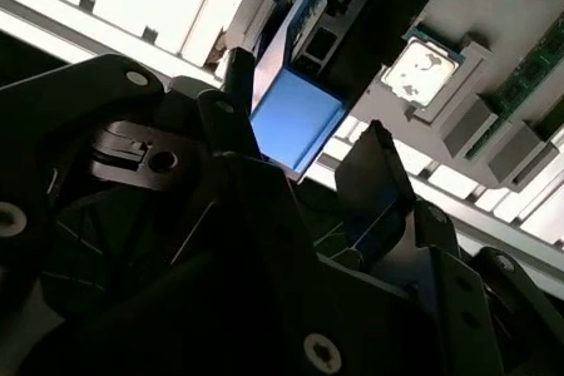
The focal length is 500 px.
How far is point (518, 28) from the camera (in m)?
0.272
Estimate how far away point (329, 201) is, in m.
1.365
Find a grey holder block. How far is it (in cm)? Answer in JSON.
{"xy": [479, 117], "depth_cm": 28.3}
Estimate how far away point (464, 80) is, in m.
0.280
